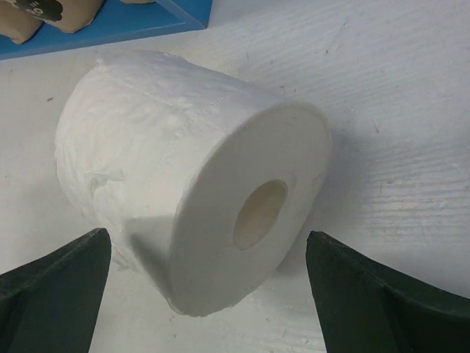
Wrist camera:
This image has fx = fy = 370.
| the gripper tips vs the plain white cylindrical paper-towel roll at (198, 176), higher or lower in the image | lower |
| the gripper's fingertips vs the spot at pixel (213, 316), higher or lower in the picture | higher |
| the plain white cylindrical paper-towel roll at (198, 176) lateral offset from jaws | 0.3 centimetres left |
